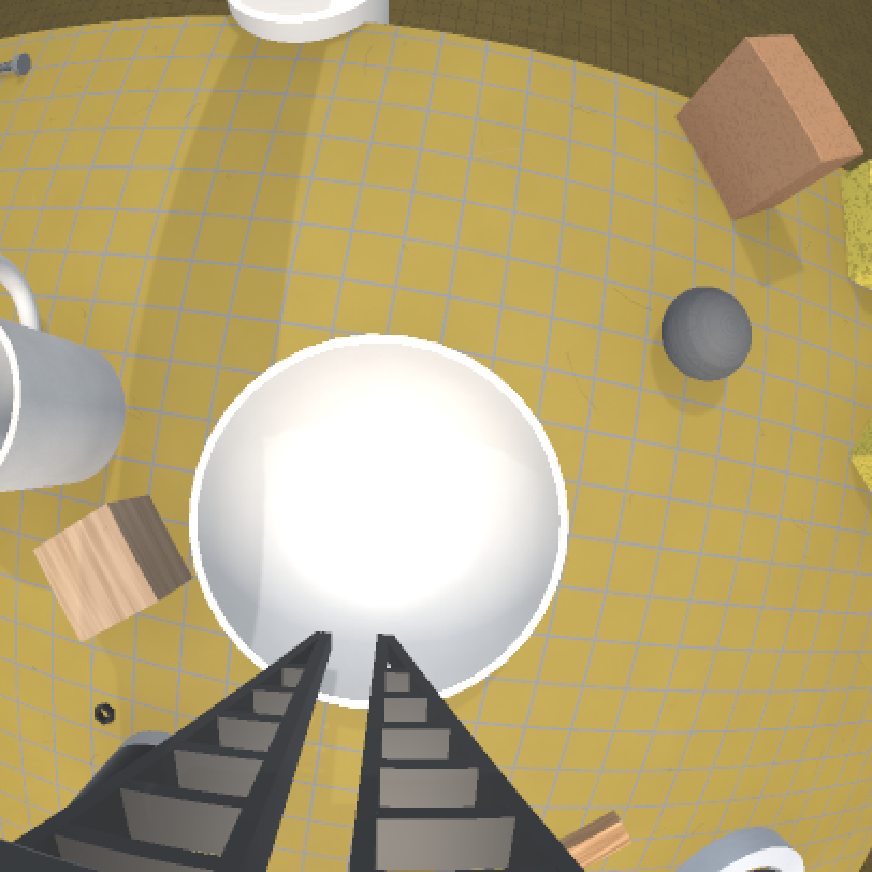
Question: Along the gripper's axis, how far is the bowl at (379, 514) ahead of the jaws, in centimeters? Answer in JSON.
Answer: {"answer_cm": 8.0}

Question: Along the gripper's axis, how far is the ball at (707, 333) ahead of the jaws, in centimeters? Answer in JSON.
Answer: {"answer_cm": 4.9}

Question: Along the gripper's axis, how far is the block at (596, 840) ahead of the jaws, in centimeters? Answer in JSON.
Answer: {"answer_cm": 7.2}

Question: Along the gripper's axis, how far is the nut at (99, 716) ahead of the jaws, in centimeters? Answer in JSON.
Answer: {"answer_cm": 7.5}

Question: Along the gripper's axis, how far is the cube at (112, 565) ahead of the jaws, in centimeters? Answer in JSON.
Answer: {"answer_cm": 3.8}

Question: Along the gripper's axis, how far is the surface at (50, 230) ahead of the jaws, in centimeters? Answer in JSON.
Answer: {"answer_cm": 8.2}

